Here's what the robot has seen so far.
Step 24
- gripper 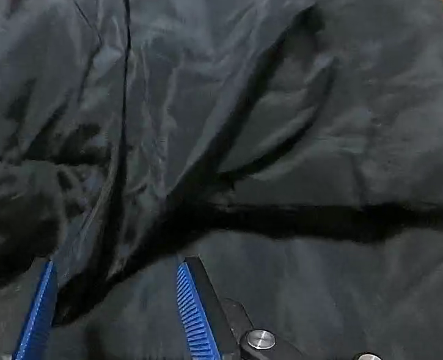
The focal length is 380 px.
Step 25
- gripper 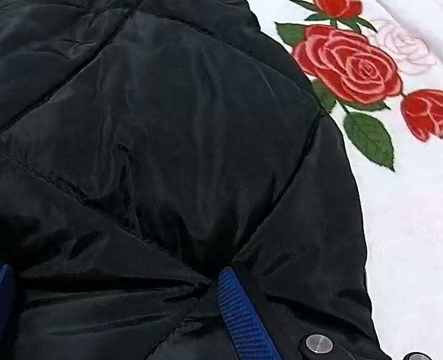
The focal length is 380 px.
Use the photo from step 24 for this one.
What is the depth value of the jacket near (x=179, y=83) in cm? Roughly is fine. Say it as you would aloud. Fourteen centimetres
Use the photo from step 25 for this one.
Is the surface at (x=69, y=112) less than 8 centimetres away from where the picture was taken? No
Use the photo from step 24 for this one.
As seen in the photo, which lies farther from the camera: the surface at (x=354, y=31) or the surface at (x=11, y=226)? The surface at (x=354, y=31)
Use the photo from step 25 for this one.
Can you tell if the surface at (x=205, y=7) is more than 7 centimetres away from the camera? Yes
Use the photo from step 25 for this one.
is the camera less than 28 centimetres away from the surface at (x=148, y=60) Yes
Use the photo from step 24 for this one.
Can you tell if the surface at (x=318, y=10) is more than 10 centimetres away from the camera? Yes
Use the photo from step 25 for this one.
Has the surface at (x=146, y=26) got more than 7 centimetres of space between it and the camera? Yes
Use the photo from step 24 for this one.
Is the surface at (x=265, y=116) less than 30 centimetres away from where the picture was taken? Yes
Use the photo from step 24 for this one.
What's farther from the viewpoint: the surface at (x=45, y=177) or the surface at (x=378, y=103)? The surface at (x=378, y=103)
